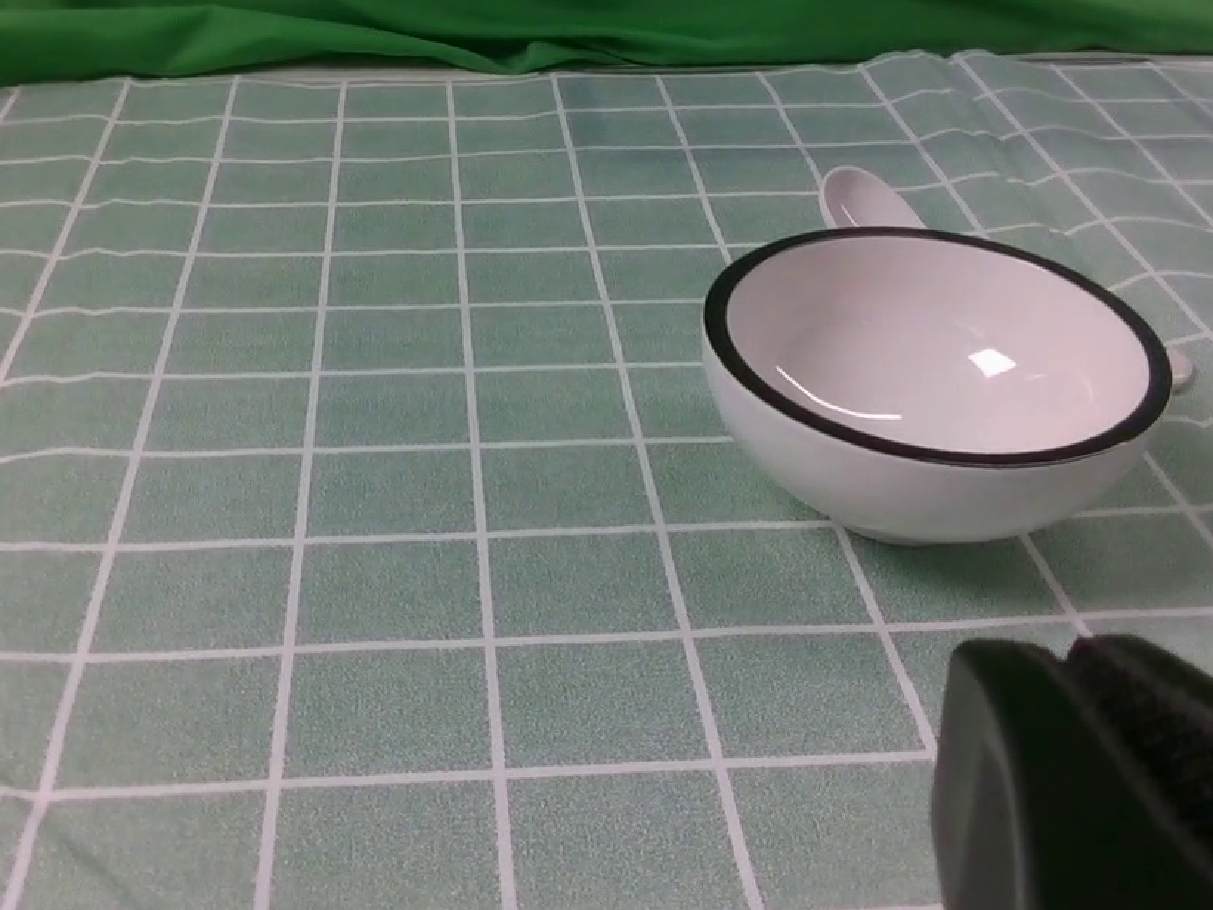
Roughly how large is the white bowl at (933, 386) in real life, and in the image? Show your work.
True size ~ 10.3 cm
Opposite edges: (705, 348), (1151, 429)
Size in the image = sqrt((1151 - 705)**2 + (429 - 348)**2) = 453 px
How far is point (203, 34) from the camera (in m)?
0.597
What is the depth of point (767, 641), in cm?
32.0
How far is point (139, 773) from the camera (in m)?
0.285
